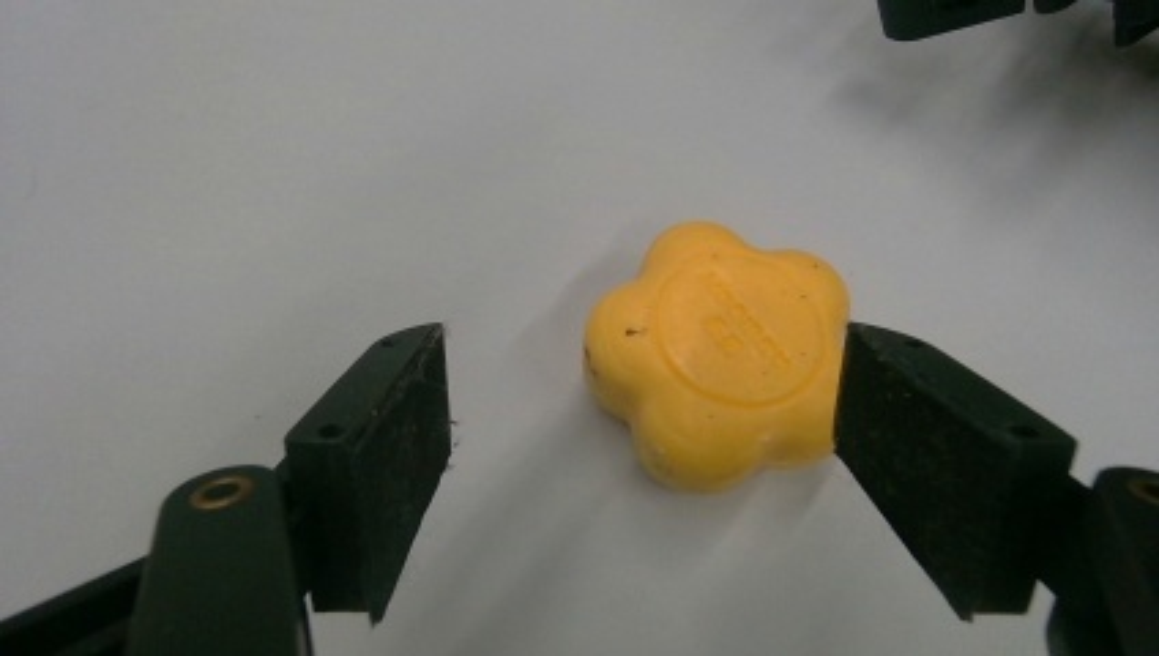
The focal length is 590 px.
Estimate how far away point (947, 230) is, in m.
0.186
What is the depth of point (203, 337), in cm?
16.2
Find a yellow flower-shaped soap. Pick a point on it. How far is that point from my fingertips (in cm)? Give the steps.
Where the fingertips would meet: at (633, 362), depth ≈ 11.2 cm
Yellow flower-shaped soap: at (714, 337), depth ≈ 12.7 cm
Forward = object depth - fingertip depth = 12.7 - 11.2 = 1.5 cm
Right of the fingertips ≈ 1.9 cm
Down from the fingertips ≈ -0.4 cm
Distance = sqrt(forward^2 + right^2 + down^2) = sqrt(1.5^2 + 1.9^2 + (-0.4)^2) = 2.5 cm
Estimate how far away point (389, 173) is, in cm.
19.0
